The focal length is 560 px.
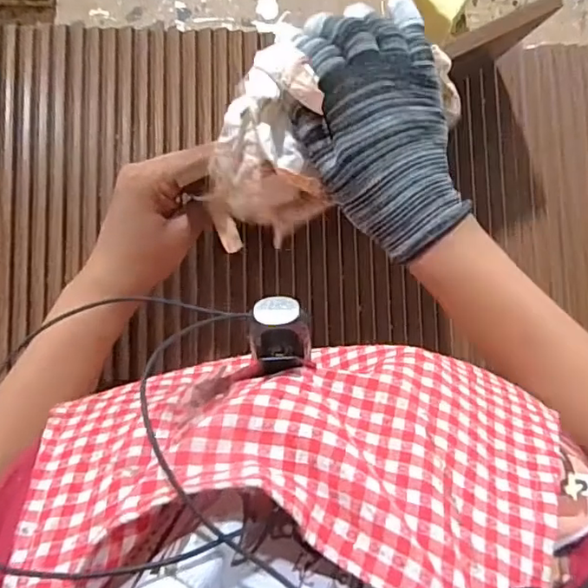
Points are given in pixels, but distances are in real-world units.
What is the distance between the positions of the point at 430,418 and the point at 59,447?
15.7cm

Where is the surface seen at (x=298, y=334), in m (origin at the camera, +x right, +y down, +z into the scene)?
(0.003, 0.016, 0.246)

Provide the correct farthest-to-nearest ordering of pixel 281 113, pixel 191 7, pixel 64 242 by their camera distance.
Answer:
pixel 191 7
pixel 64 242
pixel 281 113

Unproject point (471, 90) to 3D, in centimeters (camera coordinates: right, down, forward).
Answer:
(16.2, -18.5, 48.2)

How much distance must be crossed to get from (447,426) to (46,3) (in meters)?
0.601

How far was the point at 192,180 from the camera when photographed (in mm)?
358

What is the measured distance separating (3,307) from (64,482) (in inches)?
11.07

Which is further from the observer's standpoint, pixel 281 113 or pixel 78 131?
pixel 78 131

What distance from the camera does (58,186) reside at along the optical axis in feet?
1.569

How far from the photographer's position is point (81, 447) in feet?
0.824

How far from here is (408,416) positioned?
9.19 inches

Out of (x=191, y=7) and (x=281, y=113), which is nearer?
(x=281, y=113)

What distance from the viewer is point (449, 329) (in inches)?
15.14

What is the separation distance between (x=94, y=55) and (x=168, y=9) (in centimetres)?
15.8

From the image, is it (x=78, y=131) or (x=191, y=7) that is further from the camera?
(x=191, y=7)

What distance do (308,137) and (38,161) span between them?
25.6 cm

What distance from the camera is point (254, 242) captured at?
1.248 ft

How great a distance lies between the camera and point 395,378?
9.61 inches

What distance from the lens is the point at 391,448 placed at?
0.730 feet

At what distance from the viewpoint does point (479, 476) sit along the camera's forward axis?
0.725 feet

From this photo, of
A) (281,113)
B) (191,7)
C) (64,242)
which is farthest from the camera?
(191,7)

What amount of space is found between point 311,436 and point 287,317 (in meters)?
0.049

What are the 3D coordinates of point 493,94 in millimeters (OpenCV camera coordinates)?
(182, -182, 482)
